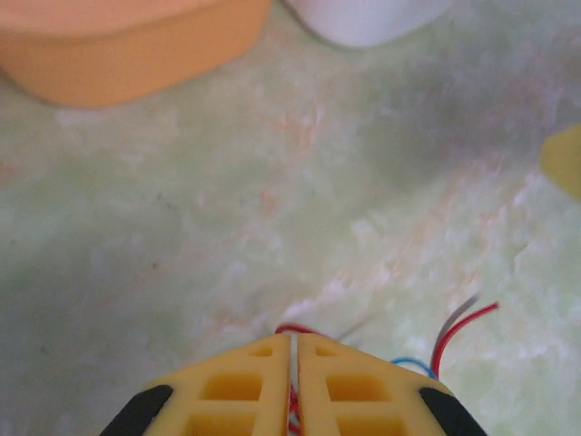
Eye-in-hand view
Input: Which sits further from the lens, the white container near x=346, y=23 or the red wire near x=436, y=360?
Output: My answer is the white container.
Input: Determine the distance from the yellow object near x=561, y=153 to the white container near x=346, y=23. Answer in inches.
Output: The distance is about 5.6 in.
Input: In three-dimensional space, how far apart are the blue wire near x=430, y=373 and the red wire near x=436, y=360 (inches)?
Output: The distance is about 0.3 in.
